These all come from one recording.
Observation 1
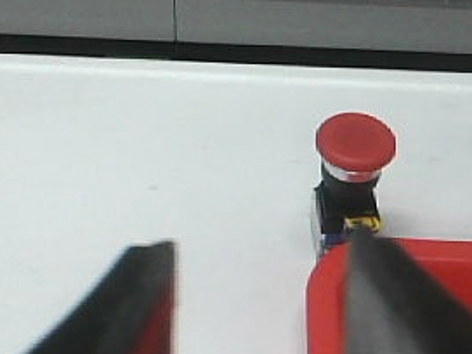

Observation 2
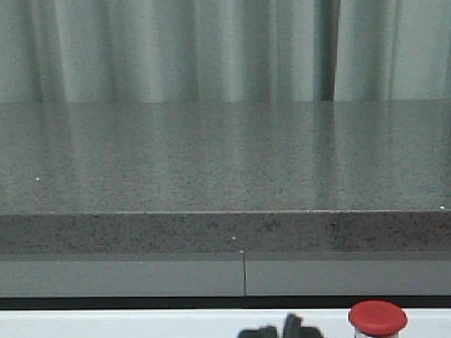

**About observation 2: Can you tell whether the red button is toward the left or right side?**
right

